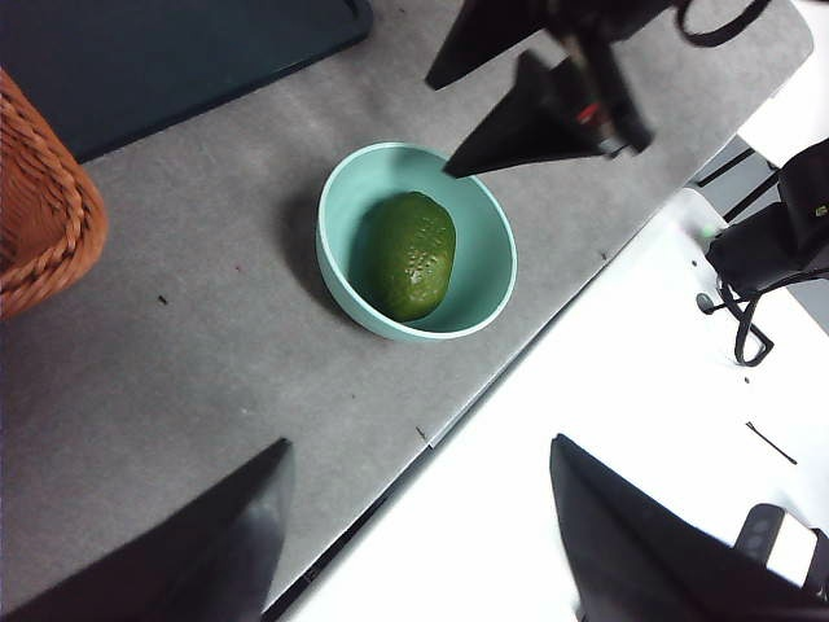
the bowl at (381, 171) axial distance ahead of gripper: 253 millimetres.
the wicker basket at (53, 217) depth along approach from the fingertips: 140 millimetres.
left/right shift for the wicker basket: Left: 156 millimetres.
Vertical TCP aim correction toward the bowl (wrist cam): Up.
